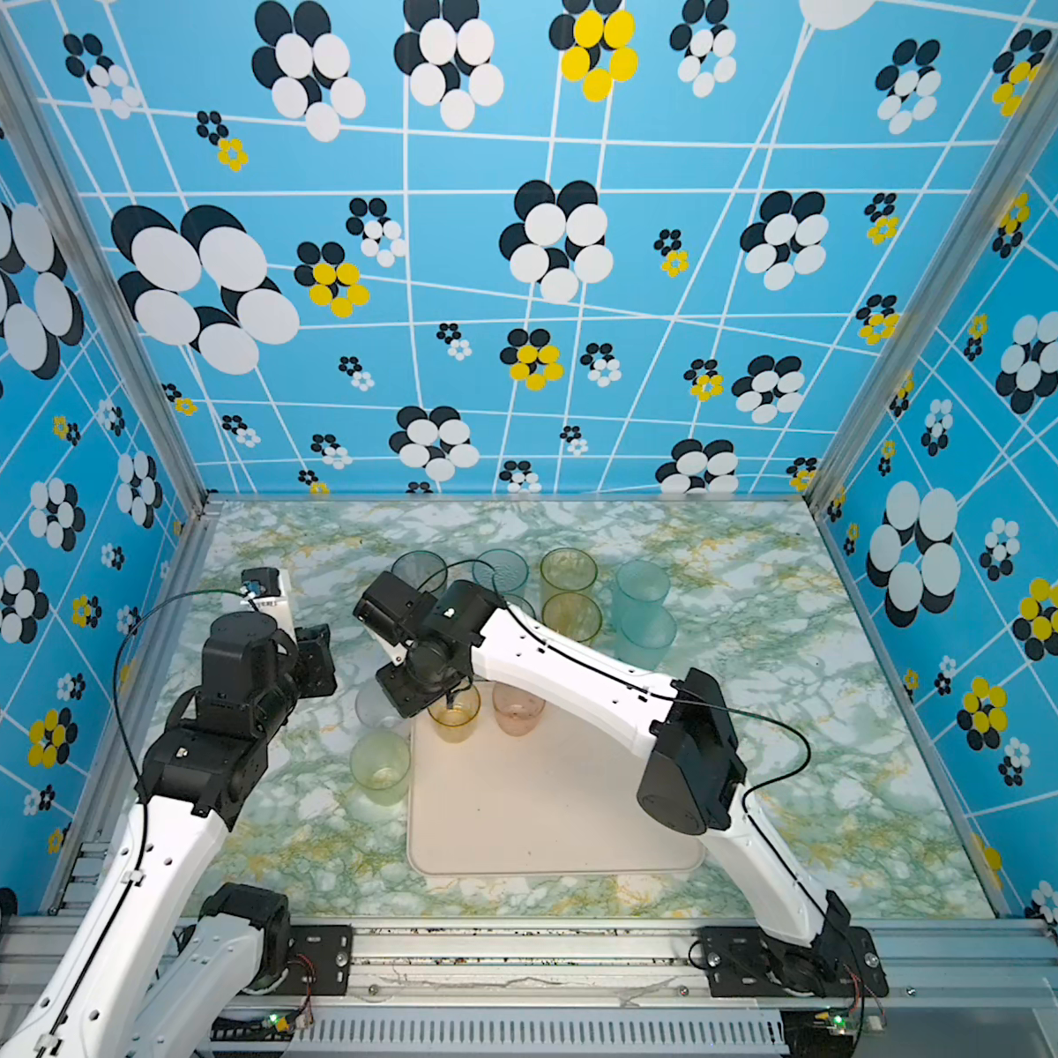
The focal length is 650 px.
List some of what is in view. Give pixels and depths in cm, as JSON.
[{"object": "aluminium front rail frame", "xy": [420, 988], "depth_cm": 73.9}, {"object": "tall yellow-olive tumbler", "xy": [565, 564], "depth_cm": 97.6}]
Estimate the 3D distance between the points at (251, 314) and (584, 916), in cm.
95.3
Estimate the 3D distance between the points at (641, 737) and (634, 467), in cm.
78.7
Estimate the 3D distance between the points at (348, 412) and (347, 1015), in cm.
85.7
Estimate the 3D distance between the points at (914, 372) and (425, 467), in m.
0.813
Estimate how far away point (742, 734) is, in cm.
93.3
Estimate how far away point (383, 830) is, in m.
0.851
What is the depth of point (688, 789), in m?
0.522
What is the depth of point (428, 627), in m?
0.609
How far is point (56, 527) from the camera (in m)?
0.871
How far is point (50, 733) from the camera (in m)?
0.861
